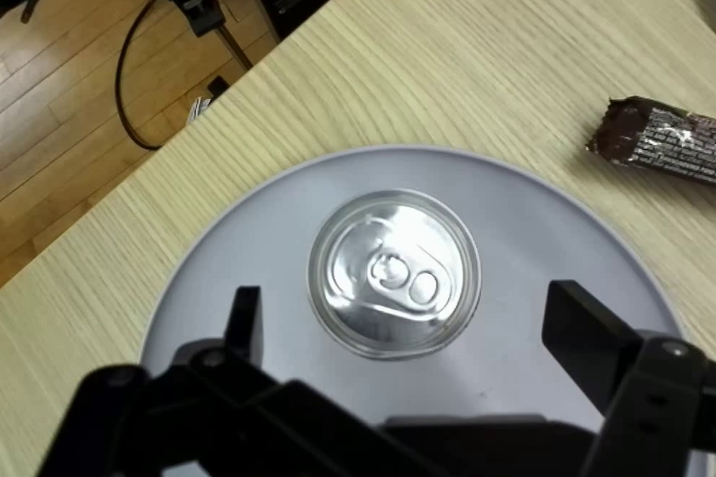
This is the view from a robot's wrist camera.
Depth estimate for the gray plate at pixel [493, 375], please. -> About 25.5cm.
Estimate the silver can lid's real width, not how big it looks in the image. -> I'd say 8.6cm.
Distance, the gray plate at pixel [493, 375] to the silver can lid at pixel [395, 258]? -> Just about 7.3cm.
